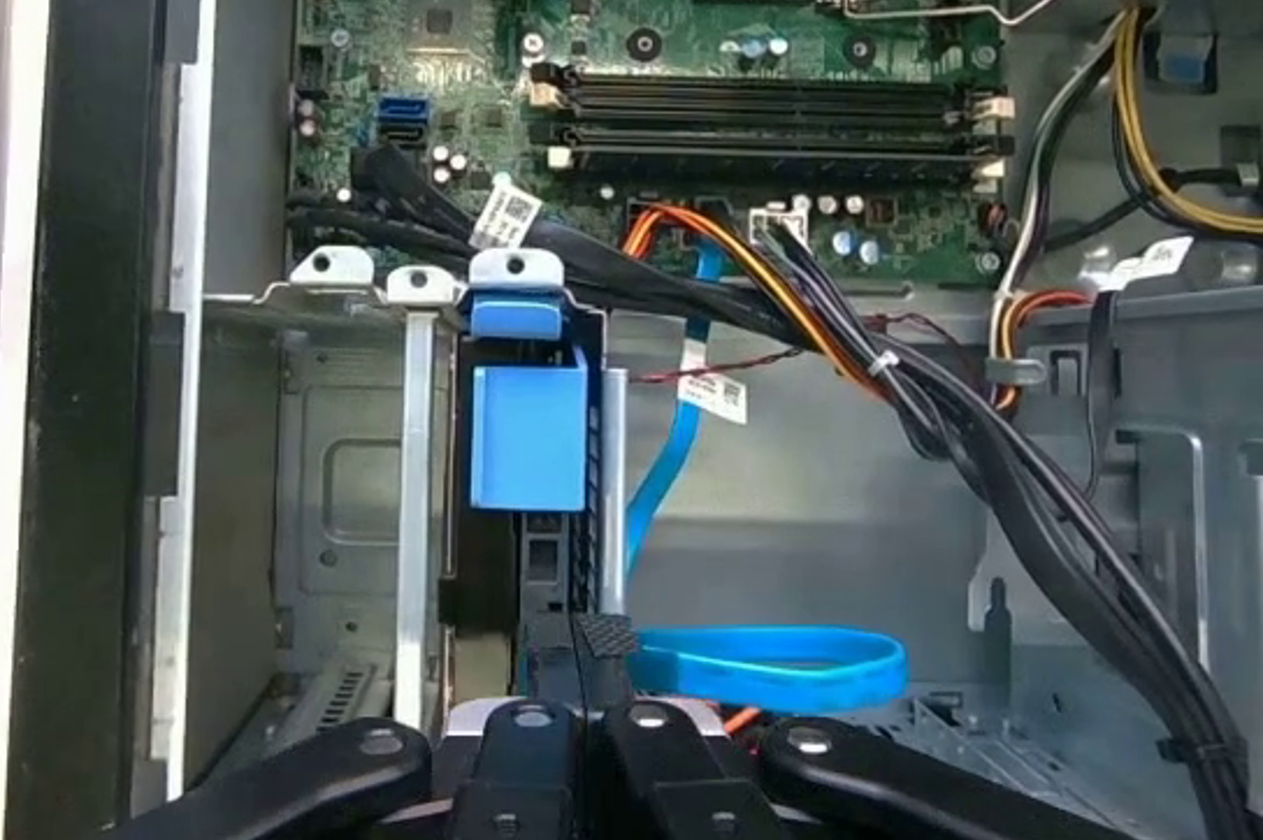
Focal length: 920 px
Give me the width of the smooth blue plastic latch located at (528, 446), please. 21 millimeters or so.
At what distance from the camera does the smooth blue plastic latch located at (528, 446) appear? It's roughly 169 millimeters from the lens.
